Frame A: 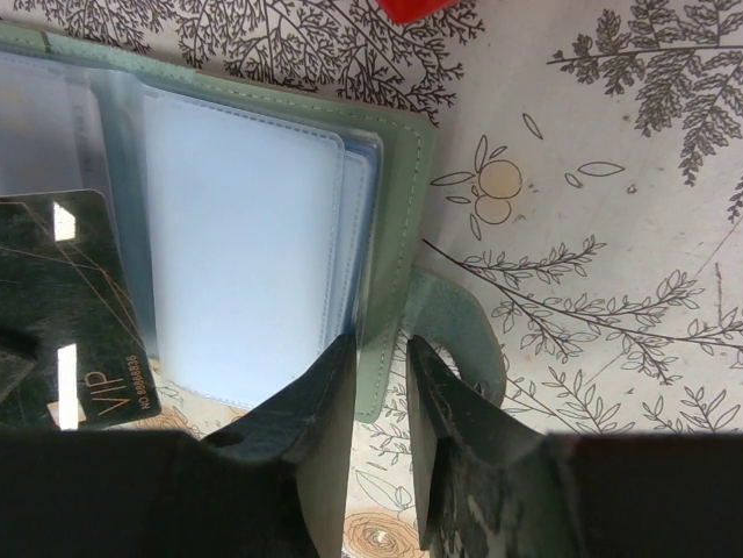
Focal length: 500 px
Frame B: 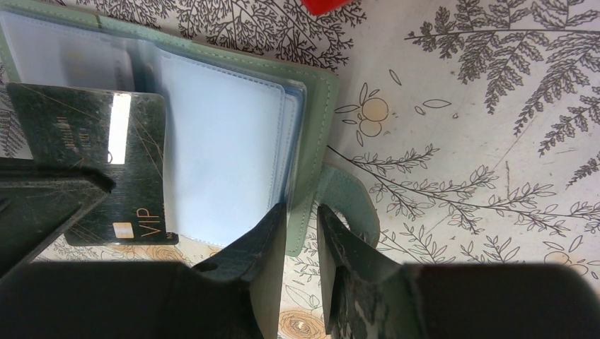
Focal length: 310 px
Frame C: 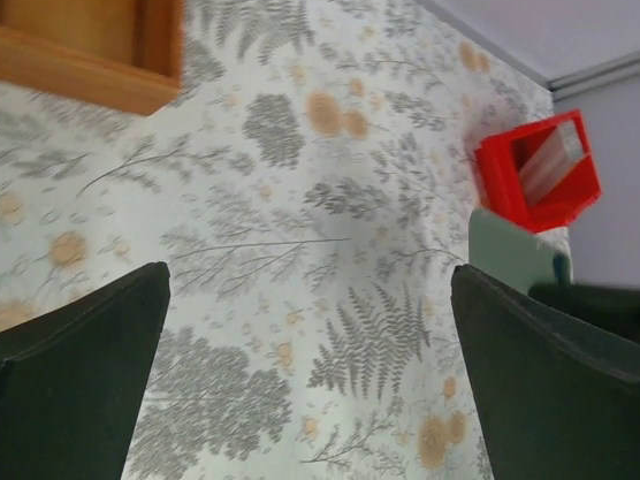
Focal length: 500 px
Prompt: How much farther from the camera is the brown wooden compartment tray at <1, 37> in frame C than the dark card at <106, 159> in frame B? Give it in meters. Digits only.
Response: 0.089

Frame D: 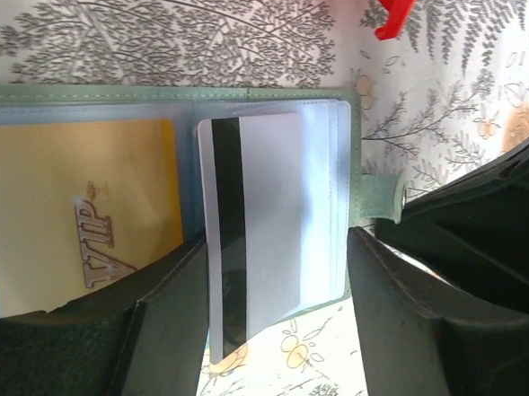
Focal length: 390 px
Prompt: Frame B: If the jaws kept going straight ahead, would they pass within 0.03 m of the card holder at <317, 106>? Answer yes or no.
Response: No

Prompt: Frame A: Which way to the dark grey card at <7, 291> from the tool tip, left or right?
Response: left

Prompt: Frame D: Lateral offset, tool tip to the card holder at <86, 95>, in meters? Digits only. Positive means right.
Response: -0.062

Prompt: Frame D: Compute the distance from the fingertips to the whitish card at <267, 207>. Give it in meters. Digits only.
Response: 0.012

